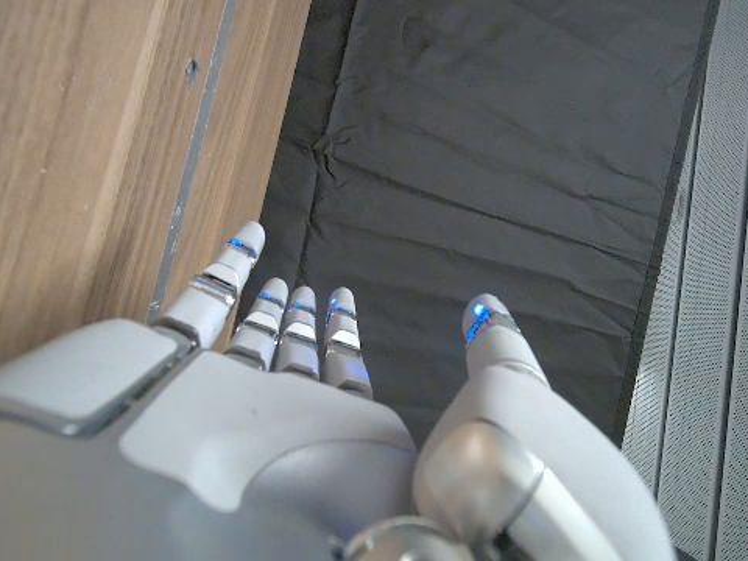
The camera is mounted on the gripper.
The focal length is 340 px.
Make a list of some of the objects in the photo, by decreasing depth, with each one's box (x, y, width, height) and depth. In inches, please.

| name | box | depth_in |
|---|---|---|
| gray perforated metal panel | [622, 108, 76, 383] | 55.5 |
| black fabric sheet | [243, 0, 464, 443] | 26.4 |

